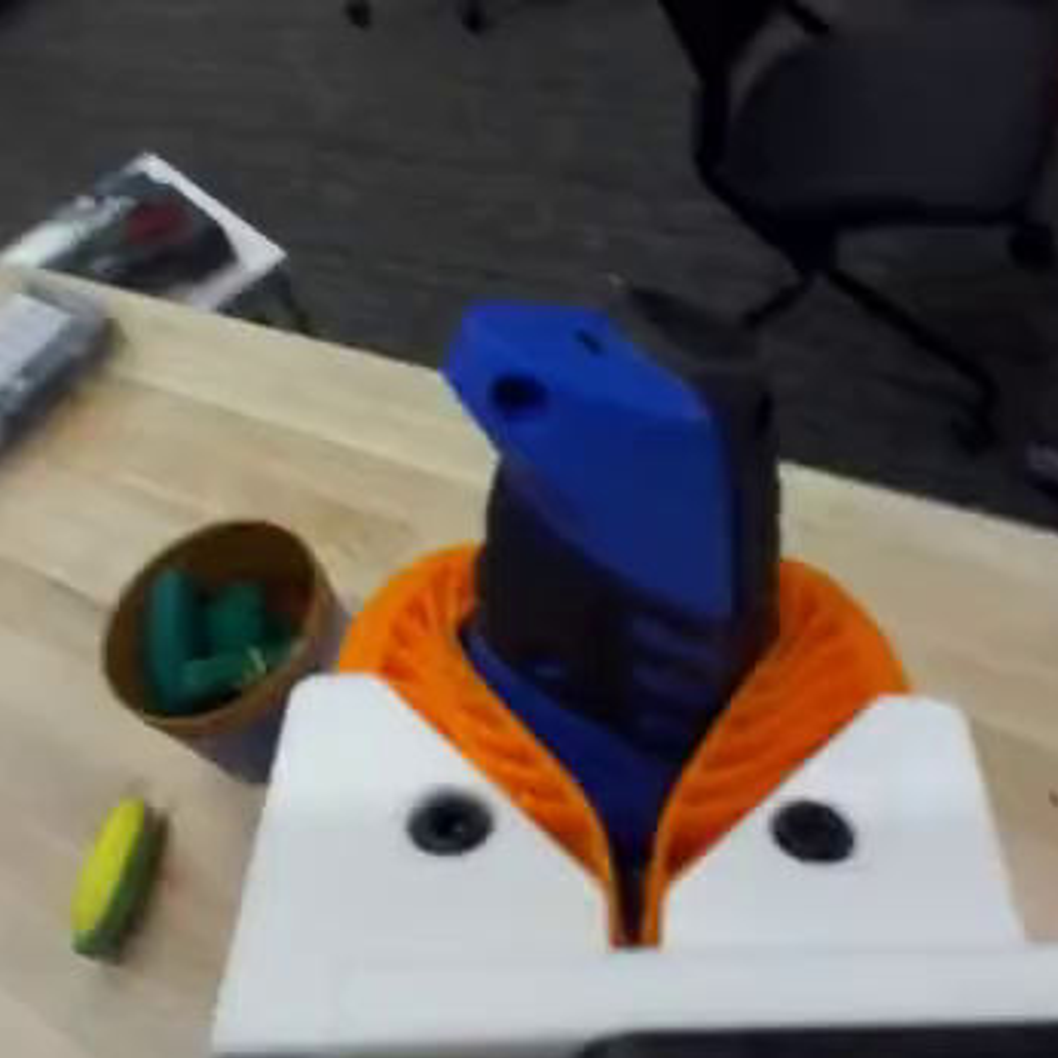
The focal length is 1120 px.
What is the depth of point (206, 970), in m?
0.633
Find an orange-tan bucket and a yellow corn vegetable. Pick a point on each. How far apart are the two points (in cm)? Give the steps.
Orange-tan bucket: pixel (227, 637), depth ≈ 70.6 cm
Yellow corn vegetable: pixel (120, 873), depth ≈ 65.5 cm
Difference across the image ≈ 14.1 cm
Depth difference = 70.6 − 65.5 = 5.1 cm
Straight-line distance = √(difference across the image² + depth difference²) = √(14.1² + 5.1²) = 15.0 cm
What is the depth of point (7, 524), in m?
0.924
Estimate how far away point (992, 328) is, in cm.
197.0
